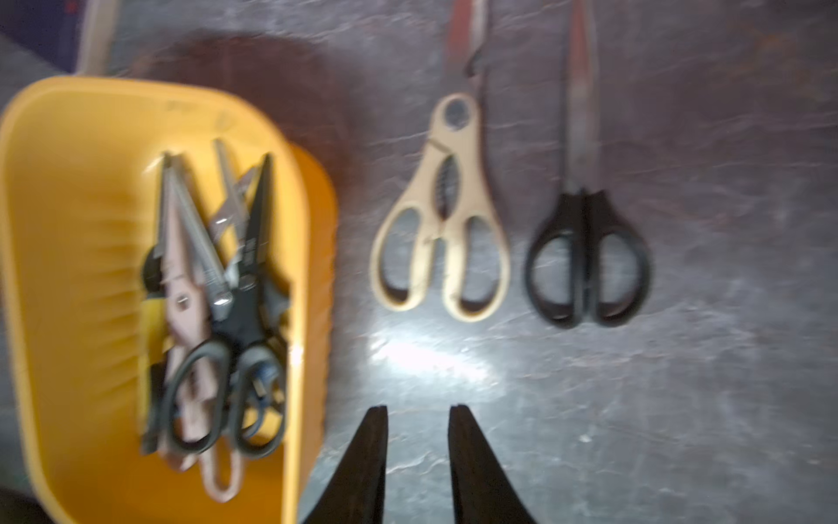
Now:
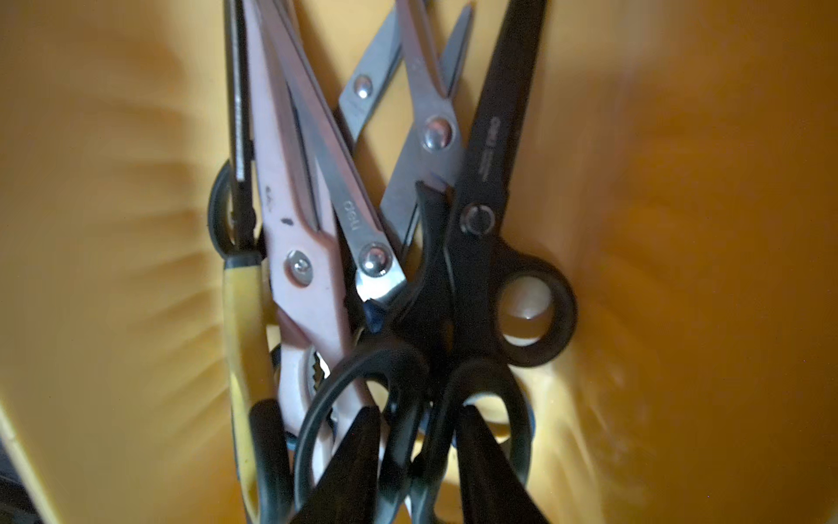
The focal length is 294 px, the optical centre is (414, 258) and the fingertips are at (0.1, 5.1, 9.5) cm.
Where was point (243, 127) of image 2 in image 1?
[158, 233]
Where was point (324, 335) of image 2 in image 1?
[190, 336]
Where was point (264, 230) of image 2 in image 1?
[166, 282]
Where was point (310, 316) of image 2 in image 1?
[185, 326]
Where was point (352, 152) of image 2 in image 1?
[214, 245]
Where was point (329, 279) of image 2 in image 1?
[196, 307]
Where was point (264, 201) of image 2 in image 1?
[168, 267]
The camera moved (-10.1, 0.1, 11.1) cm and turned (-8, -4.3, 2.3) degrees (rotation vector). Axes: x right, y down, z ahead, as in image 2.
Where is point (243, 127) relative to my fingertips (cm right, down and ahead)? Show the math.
Same point in image 1: (158, 233)
Lens distortion: small
With the camera's turn undone = (158, 233) rotated by (8, 4.3, -2.3) degrees = (189, 203)
Parallax in y = 203 - 127 = 76 px
Pixels from centre = 203 - 258 = -55 px
Depth = (focal length * move down - pixels from centre * move ahead) / parallax = (294 * 0.1 - (-55) * 11.1) / 76 = (29.4 - (-610.5)) / 76 = 639.9 / 76 = 8.4 cm
Right of the camera: about -4.9 cm
Down from the camera: about -3.5 cm
Offset = (right, down, depth) - fingertips = (-4.9, -3.5, 8.4) - (0.1, 5.1, 9.5) = (-5.0, -8.6, -1.1) cm
Would closing now pinch that exact spot? no
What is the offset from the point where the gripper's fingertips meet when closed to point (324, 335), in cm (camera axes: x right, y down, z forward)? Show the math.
Same point in image 1: (190, 336)
Lens distortion: small
With the camera's turn undone = (190, 336) rotated by (8, 4.3, -2.3) degrees = (231, 298)
Parallax in x = 231 - 324 = -93 px
Pixels from centre = 231 - 414 = -183 px
Depth = (focal length * move right - pixels from centre * move ahead) / parallax = (294 * (-10.1) - (-183) * 11.1) / (-93) = (-2969.4 - (-2031.3)) / (-93) = -938.1 / (-93) = 10.1 cm
Right of the camera = (x - centre x) * depth / focal length = (324 - 414) * 10.1 / 294 = -3.1 cm
Down from the camera = (y - centre y) * depth / focal length = (335 - 258) * 10.1 / 294 = 2.6 cm
Offset = (right, down, depth) - fingertips = (-3.1, 2.6, 10.1) - (0.1, 5.1, 9.5) = (-3.2, -2.5, 0.6) cm
Would closing now pinch that exact spot? no
